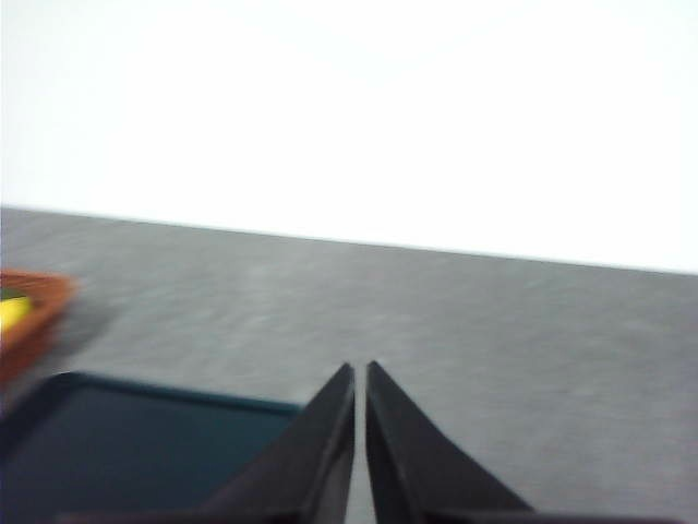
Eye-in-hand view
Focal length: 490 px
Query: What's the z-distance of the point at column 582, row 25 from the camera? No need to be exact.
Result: ~59 centimetres.
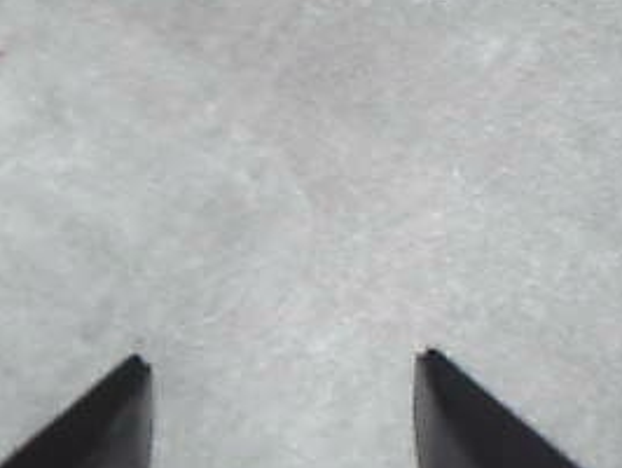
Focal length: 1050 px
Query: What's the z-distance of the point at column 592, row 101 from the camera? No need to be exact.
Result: ~30 centimetres.
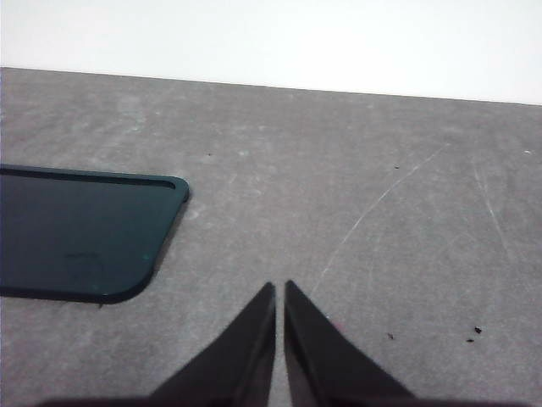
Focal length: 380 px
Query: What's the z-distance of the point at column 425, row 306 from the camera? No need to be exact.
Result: ~28 centimetres.
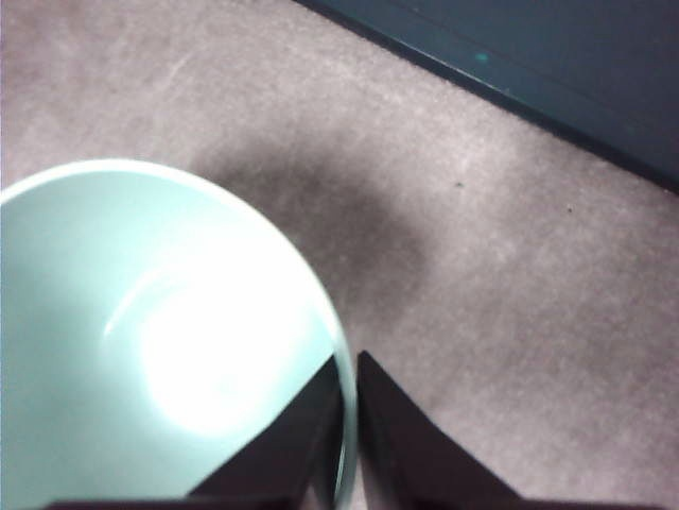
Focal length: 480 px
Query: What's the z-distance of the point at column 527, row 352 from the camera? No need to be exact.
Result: ~15 centimetres.
